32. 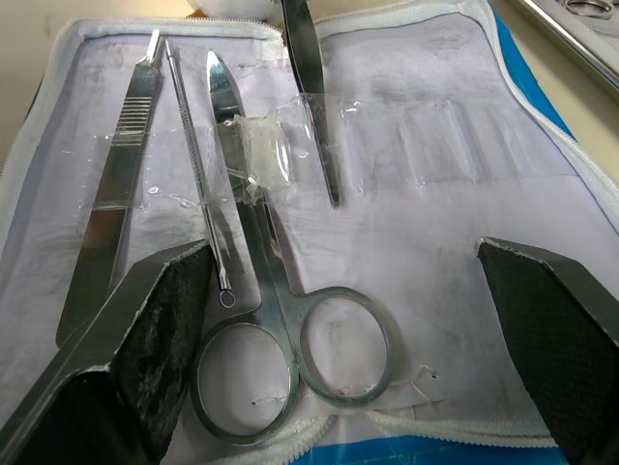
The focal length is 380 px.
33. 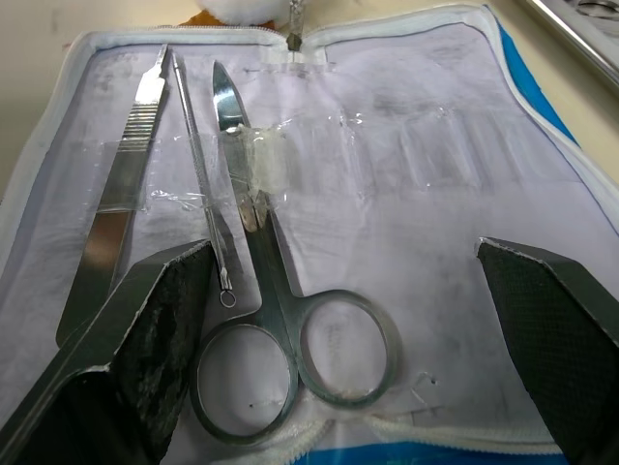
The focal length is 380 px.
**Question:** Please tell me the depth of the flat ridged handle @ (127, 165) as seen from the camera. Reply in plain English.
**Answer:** The camera is 116 mm from the flat ridged handle @ (127, 165).

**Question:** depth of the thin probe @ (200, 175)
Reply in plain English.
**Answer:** Somewhere near 114 mm.

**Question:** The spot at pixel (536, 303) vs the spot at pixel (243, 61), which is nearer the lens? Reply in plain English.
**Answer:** Looks like the spot at pixel (536, 303).

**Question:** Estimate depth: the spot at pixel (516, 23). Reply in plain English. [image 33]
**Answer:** 173 mm, roughly.

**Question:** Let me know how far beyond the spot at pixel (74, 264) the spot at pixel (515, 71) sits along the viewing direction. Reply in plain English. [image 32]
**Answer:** Just about 47 mm.

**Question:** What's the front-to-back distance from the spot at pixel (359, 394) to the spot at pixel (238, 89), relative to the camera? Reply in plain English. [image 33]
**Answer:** 52 mm.

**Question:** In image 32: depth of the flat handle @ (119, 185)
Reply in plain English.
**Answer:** 110 mm, roughly.

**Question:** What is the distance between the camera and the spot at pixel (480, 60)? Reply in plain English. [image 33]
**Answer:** I'd estimate 150 mm.

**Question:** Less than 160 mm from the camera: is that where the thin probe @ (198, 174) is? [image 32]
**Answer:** yes

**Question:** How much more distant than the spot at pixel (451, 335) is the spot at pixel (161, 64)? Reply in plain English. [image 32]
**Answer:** Around 47 mm deeper.

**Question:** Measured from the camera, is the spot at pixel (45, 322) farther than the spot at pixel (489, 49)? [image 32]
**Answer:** no

